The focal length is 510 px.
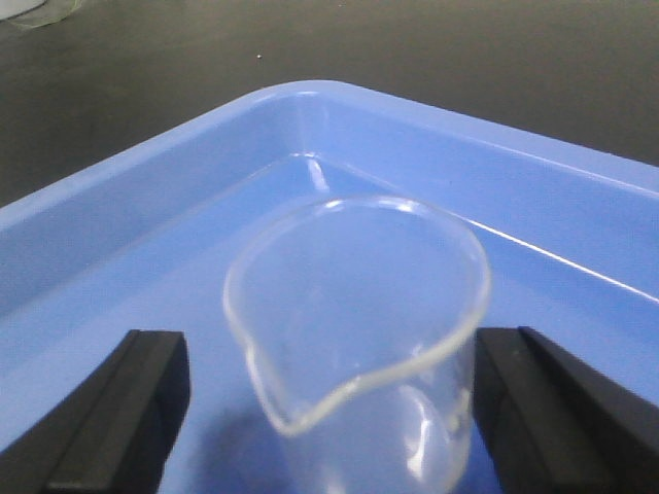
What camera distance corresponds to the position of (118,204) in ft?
0.642

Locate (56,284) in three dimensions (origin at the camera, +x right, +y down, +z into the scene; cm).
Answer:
(-9.8, 2.0, 18.6)

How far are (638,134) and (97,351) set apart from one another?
0.253 meters

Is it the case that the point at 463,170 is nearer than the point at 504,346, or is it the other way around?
the point at 504,346

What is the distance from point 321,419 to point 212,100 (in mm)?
245

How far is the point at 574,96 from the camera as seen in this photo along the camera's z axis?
28.4cm

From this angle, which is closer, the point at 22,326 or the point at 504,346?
the point at 504,346

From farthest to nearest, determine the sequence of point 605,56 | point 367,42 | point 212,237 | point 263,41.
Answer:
point 263,41, point 367,42, point 605,56, point 212,237

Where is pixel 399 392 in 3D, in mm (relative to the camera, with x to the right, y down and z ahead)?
(20, 45, 142)

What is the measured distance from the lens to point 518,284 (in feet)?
0.558

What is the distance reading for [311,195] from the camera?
8.97 inches

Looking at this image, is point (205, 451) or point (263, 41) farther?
point (263, 41)

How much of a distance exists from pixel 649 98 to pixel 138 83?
1.067 feet

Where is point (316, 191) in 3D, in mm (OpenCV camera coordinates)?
(-5, -17, 229)

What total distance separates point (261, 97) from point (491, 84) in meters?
0.152

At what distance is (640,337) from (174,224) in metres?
0.169

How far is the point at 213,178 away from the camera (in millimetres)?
218

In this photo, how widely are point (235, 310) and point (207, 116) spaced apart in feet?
0.302

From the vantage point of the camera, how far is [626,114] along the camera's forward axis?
10.33 inches

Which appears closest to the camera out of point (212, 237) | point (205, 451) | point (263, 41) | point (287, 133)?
point (205, 451)

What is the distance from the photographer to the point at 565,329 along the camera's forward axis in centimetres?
15.7

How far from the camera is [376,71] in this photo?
339 mm

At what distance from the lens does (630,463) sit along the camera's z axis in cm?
6.7
